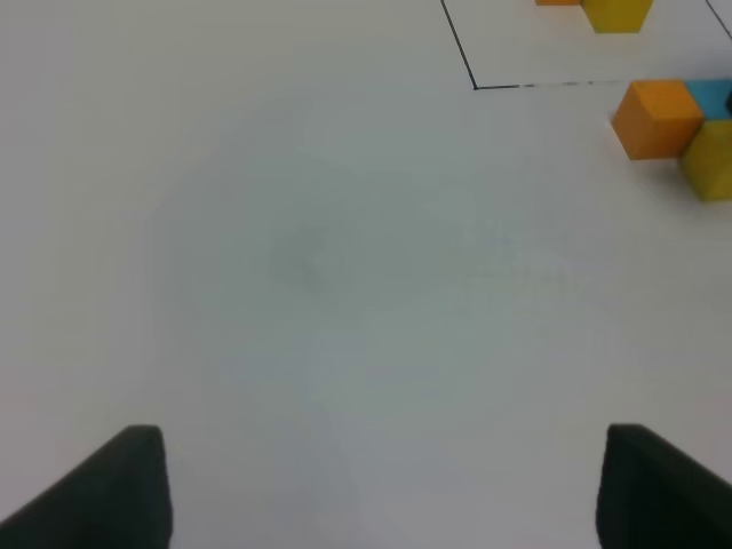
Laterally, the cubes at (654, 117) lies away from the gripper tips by 7 in right.
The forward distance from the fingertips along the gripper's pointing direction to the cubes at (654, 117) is 14 in.
